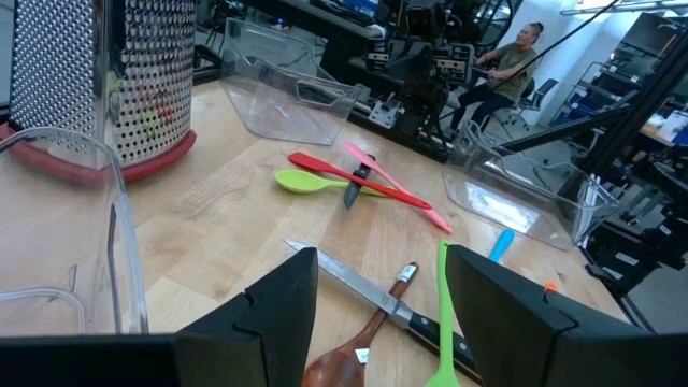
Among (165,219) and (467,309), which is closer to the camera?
(467,309)

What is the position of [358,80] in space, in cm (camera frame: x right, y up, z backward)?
(3.6, 36.0, -107.0)

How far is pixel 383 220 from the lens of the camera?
0.435m

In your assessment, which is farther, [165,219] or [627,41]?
[627,41]

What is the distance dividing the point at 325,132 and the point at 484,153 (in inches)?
13.13

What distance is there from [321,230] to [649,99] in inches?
24.73

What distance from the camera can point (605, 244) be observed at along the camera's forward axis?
0.725 m

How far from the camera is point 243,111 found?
1.719 ft

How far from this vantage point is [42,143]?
27.8 cm

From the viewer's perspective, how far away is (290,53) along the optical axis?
684 mm

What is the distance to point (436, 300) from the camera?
0.347 metres

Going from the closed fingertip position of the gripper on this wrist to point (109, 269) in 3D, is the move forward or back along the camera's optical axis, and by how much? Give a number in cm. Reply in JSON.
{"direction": "forward", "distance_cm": 13.3}

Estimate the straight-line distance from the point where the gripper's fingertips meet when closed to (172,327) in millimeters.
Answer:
182

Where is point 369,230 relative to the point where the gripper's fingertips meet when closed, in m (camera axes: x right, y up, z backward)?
(0.016, -0.020, -0.298)

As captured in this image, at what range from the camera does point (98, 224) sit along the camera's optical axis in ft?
0.886

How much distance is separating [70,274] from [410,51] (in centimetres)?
51.0

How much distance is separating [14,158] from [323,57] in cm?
90.4

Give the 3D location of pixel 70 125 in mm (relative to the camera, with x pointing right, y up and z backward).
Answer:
(-217, 56, -270)

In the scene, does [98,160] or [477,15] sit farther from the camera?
[477,15]

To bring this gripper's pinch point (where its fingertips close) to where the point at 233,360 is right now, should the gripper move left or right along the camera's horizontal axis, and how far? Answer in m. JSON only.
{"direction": "left", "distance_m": 0.026}

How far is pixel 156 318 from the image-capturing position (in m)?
0.226

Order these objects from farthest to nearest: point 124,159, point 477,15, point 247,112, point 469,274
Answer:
1. point 477,15
2. point 247,112
3. point 124,159
4. point 469,274

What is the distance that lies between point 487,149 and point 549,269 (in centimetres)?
26.8

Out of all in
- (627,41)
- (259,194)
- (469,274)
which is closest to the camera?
(469,274)

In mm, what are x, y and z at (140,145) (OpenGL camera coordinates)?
(-186, 46, -311)

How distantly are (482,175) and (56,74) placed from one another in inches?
26.16

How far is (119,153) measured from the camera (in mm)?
293
